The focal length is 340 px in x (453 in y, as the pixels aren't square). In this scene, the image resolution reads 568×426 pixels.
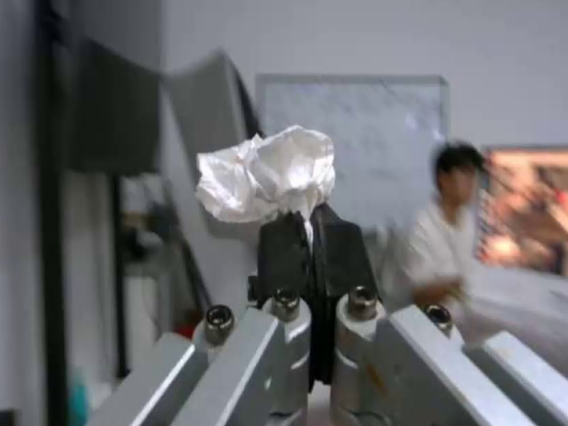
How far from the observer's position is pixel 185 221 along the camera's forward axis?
2669 mm

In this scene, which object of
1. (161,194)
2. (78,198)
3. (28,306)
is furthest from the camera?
(161,194)

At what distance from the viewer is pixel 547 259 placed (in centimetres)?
106.7

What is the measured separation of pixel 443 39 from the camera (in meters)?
2.82

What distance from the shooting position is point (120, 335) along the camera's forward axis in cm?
124.1

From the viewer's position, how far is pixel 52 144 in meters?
0.64

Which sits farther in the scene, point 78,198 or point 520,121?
point 520,121

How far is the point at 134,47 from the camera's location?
985 millimetres

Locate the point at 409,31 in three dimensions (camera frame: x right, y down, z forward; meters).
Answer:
(1.030, -1.122, 2.792)

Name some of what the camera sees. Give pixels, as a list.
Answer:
- tissue (266,174)

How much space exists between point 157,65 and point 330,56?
1.80 meters

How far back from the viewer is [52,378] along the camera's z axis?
27.12 inches

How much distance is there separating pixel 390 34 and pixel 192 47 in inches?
63.55

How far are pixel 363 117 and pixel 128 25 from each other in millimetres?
2128

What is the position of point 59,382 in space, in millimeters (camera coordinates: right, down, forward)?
(-483, 273, 697)

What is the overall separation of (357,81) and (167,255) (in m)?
1.79

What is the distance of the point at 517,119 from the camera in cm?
293.1

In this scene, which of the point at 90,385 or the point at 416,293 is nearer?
the point at 90,385
